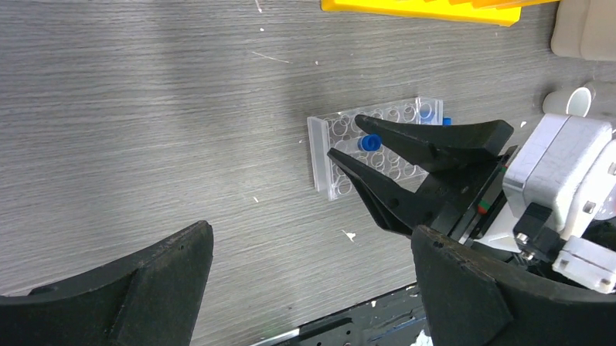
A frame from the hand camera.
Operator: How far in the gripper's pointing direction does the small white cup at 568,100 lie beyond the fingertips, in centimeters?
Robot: Still 26.1 centimeters.
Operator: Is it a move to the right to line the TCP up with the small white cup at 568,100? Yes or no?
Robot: yes
